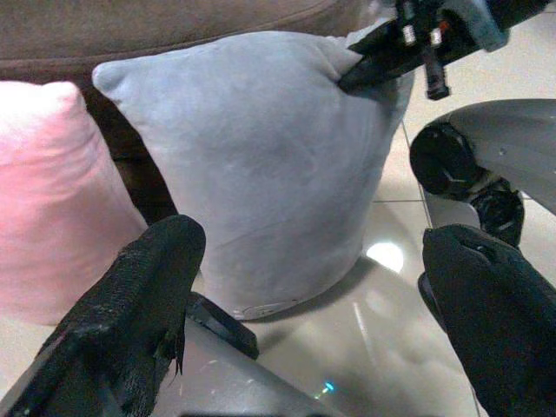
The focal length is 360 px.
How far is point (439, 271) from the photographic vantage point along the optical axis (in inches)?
3.69

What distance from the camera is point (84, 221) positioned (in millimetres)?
343

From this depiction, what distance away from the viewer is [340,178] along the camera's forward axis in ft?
1.098

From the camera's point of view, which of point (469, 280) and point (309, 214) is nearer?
point (469, 280)

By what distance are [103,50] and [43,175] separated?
0.384ft

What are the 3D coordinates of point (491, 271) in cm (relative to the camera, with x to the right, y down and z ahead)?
(4.3, 1.3, 7.3)

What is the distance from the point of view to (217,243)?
0.367 m

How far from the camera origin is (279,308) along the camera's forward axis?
20.18 inches

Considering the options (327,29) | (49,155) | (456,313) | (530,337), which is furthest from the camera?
(327,29)

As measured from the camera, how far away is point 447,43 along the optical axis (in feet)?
0.853

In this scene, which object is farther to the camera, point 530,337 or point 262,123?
point 262,123

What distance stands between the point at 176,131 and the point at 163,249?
0.749 ft

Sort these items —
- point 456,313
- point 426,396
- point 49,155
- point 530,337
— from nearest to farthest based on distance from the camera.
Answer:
point 530,337, point 456,313, point 49,155, point 426,396

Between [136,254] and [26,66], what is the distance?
12.68 inches

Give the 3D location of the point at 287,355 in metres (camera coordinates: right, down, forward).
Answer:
(0.008, 0.236, 0.564)

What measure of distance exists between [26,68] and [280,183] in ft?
0.785

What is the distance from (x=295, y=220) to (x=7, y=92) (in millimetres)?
257

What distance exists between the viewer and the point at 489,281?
7.3cm

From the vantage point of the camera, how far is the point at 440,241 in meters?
0.093

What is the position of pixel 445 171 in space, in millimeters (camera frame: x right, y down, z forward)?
(176, -40, 382)

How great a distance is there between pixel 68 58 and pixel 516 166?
404 mm

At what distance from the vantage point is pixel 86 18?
287mm

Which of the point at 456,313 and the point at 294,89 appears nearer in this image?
the point at 456,313
